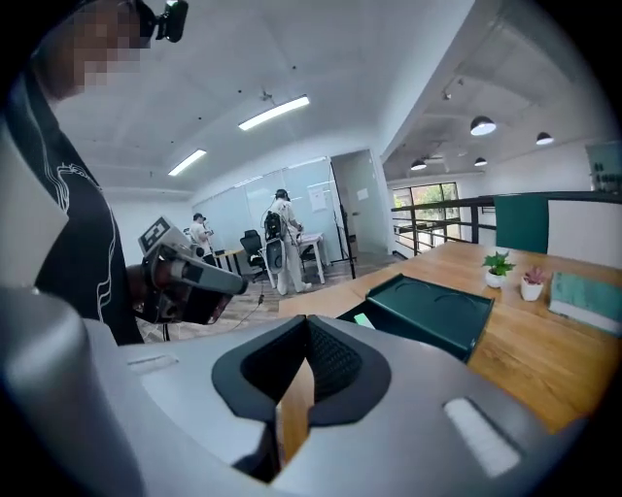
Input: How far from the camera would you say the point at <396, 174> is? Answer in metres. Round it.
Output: 4.8
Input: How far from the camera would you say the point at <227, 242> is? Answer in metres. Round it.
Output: 3.8
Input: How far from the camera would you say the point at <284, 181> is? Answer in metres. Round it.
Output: 3.2
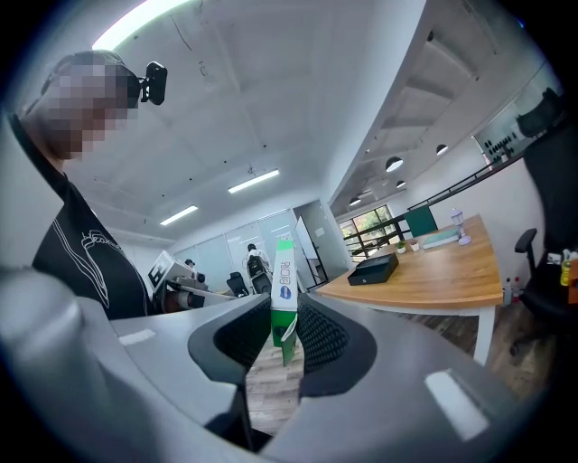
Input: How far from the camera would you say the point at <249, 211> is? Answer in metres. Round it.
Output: 4.1
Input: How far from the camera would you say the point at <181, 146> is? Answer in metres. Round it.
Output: 2.2
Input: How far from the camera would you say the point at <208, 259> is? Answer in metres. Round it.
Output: 3.9
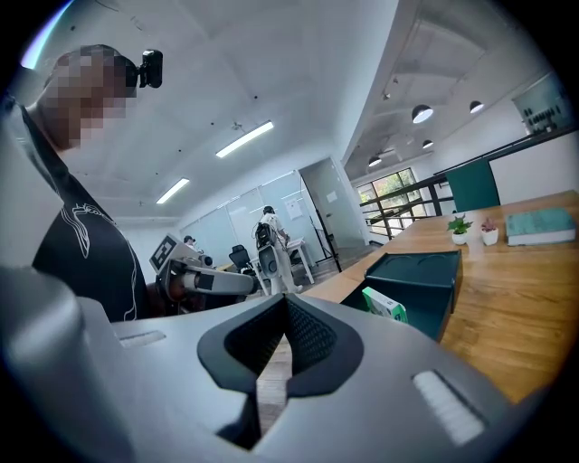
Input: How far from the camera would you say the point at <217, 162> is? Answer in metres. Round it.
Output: 3.2
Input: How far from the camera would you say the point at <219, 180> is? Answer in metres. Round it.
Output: 3.7
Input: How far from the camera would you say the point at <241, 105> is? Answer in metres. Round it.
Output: 2.1
